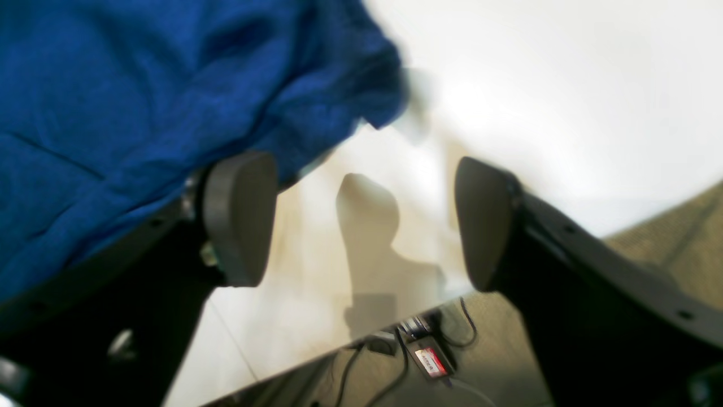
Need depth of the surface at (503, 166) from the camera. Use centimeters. around 13.6 cm
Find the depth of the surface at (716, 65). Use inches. around 4.3 in
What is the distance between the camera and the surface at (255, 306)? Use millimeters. around 192 mm
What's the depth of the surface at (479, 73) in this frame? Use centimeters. around 13.3 cm
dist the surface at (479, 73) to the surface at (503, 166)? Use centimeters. around 4.1 cm
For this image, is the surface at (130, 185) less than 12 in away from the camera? yep
